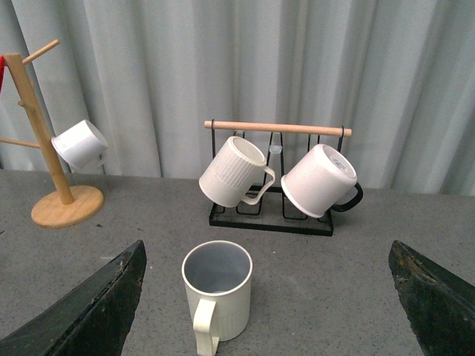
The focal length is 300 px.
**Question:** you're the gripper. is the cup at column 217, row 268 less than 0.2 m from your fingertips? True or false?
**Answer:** false

